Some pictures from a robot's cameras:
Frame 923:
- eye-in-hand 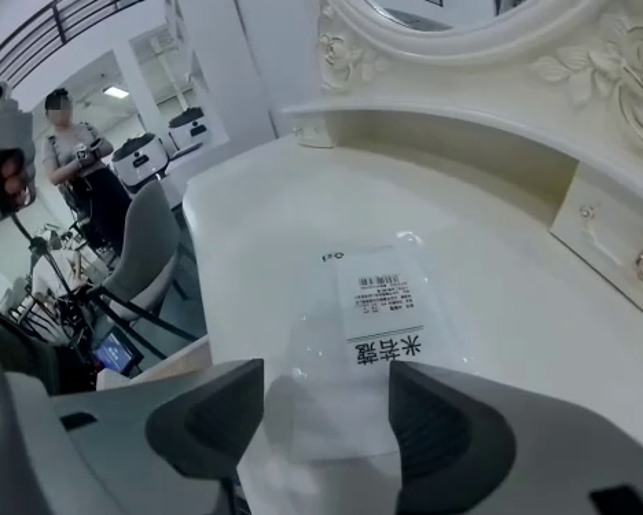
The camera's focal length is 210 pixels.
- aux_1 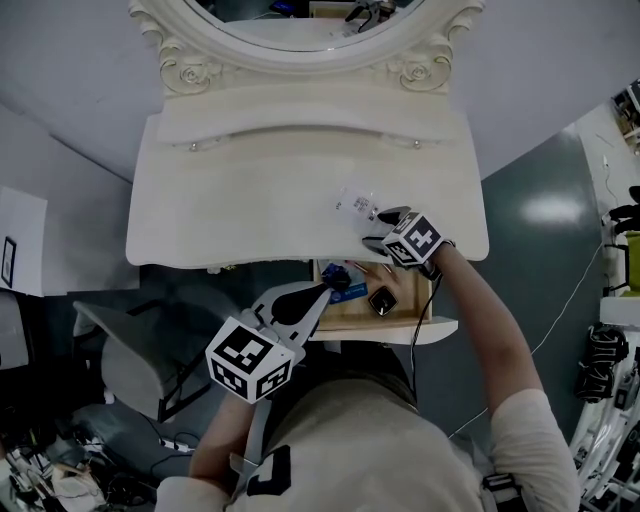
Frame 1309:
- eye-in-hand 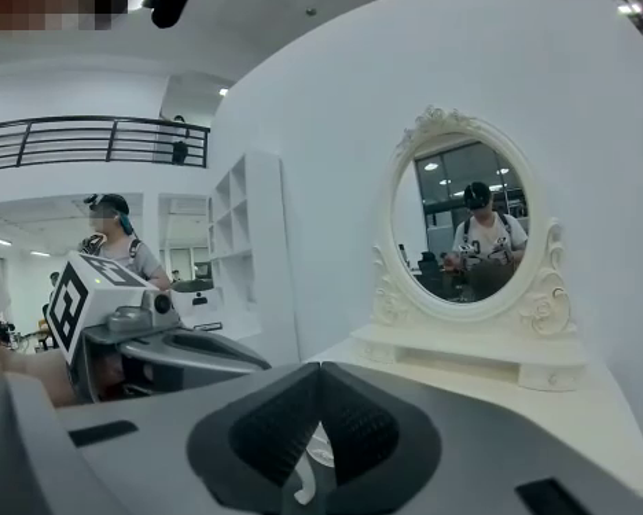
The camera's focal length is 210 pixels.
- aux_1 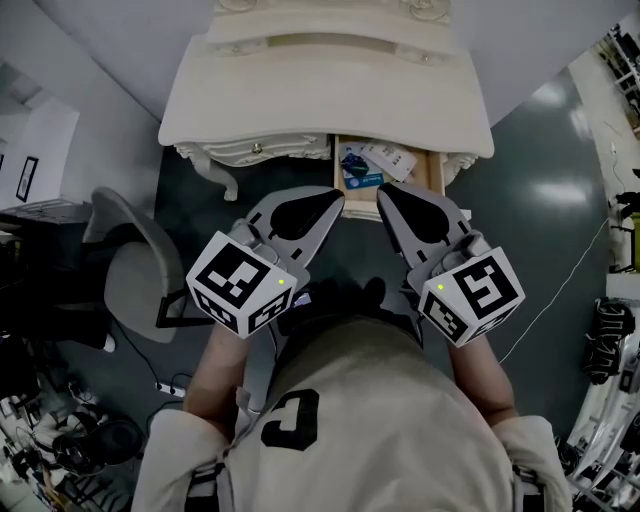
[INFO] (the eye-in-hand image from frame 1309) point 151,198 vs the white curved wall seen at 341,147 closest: the white curved wall seen at 341,147
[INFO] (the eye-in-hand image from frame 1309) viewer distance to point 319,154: 1.069m
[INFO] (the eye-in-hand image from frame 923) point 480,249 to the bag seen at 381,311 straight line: 0.098m
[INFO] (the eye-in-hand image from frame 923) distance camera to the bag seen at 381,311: 0.128m
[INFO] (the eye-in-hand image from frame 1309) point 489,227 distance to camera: 0.527m
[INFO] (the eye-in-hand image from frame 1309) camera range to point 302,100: 1.141m
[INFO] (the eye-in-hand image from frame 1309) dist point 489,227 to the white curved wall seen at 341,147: 0.739m
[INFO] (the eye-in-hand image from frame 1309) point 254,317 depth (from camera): 1.257m
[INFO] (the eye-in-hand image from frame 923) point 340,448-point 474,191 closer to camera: point 340,448
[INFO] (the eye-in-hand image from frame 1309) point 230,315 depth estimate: 1.560m
